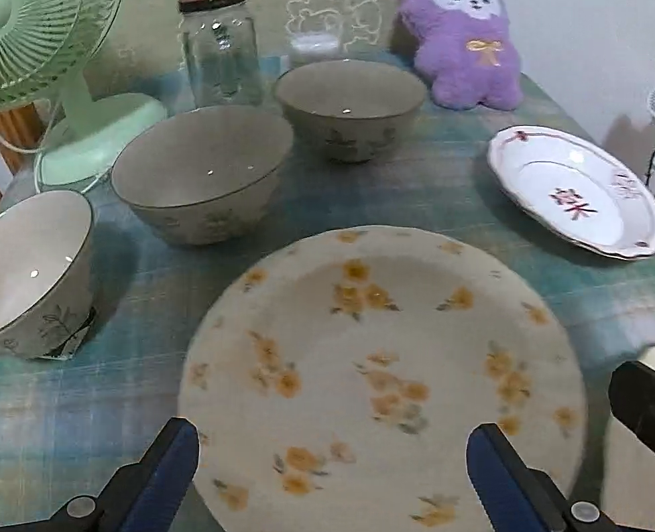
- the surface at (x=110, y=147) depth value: 36.9 cm
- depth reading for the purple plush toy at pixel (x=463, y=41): 39.2 cm
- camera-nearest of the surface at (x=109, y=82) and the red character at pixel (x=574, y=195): the red character at pixel (x=574, y=195)
